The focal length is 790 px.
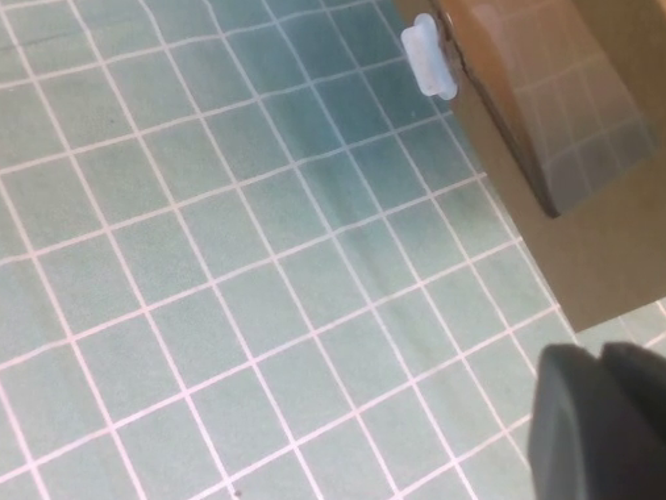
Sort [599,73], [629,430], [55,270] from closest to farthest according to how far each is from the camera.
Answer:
[629,430] → [599,73] → [55,270]

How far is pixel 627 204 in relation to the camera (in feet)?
0.962

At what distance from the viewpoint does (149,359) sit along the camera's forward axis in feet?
1.300

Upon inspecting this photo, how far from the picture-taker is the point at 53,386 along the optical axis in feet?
1.228

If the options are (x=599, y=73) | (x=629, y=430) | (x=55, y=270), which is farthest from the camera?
(x=55, y=270)

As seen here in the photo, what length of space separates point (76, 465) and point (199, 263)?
0.395ft

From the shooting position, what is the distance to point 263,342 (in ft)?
1.388

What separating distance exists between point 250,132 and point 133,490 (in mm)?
214

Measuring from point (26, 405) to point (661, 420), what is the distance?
1.089 feet

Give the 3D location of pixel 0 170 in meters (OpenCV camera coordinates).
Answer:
(-0.172, -0.041, 0.405)

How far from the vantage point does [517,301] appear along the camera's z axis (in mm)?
497

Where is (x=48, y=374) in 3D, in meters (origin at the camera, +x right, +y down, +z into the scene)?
(-0.136, 0.060, 0.375)

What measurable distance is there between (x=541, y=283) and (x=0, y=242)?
1.050 feet

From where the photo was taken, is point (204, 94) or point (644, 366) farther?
point (204, 94)

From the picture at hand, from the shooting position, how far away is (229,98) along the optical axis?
475mm

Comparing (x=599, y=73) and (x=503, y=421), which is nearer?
(x=599, y=73)

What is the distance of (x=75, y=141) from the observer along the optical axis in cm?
42.7

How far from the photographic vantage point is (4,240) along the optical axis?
0.392 m

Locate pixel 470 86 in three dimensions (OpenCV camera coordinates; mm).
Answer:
(59, -71, 350)

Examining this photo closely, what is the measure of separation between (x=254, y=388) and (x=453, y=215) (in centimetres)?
17.6

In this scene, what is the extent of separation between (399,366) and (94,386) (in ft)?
0.549

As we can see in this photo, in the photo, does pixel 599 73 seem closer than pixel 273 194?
Yes

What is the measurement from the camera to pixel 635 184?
286 millimetres
